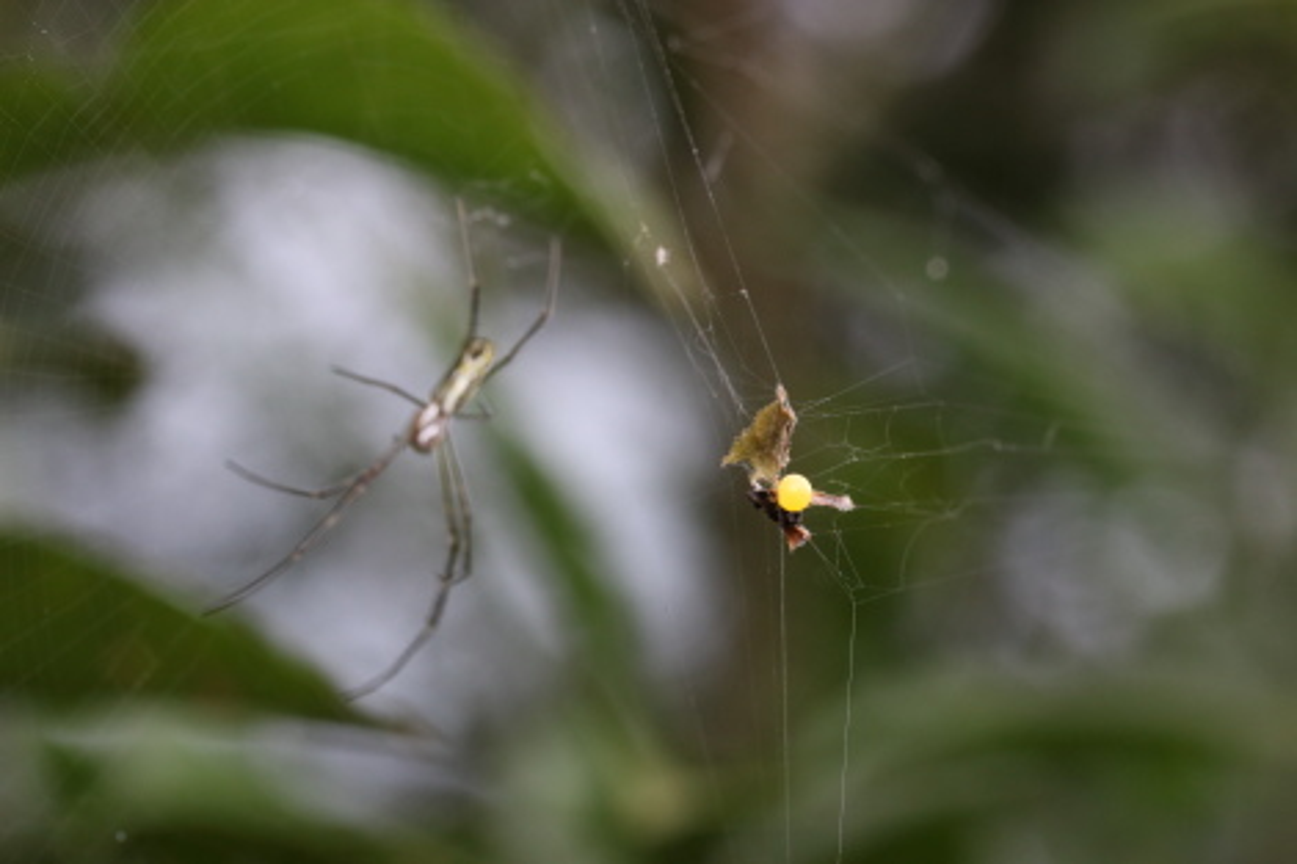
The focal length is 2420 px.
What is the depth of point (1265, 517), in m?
0.234
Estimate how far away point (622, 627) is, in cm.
19.9
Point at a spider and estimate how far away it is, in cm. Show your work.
Location: (420, 440)
Edge pixels: (343, 694), (553, 241)
Apparent size = sqrt((553 - 343)^2 + (694 - 241)^2) = 499 px
True size: about 3.9 cm
Distance from the camera = focal length * true size / apparent size = 2420 * 3.9 / 499 = 18.9 cm
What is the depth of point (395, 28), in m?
0.160
